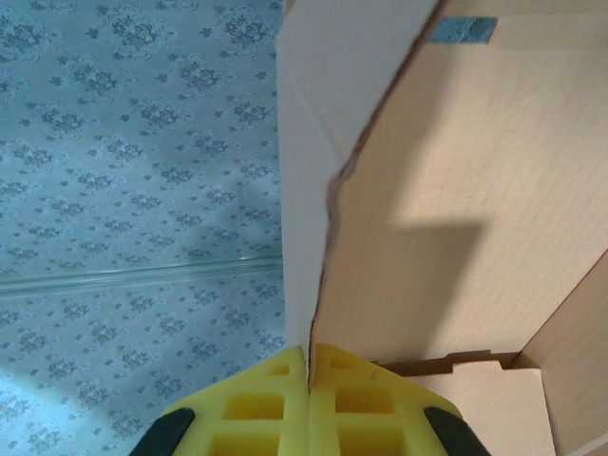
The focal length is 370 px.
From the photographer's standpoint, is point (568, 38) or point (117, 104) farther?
point (117, 104)

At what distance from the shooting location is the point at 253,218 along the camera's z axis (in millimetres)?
733

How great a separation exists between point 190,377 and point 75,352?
0.228m

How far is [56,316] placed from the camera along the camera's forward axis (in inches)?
29.11

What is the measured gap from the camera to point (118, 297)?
772 millimetres

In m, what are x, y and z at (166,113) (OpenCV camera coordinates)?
(-0.197, -0.164, 0.526)

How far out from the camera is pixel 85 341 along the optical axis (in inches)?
28.05

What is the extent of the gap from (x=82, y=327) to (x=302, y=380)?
0.807m

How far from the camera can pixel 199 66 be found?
0.480m

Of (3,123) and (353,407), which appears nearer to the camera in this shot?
(353,407)

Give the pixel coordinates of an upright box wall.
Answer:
(456, 190)

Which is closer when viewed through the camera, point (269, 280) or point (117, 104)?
point (117, 104)

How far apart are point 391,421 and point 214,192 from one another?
634 mm

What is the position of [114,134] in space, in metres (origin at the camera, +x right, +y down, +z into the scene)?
(-0.279, -0.137, 0.538)

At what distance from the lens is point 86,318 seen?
74.1 centimetres

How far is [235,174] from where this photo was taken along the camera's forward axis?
2.082ft

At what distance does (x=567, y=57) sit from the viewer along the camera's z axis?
0.089 m

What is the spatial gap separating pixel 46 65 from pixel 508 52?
1.765 ft
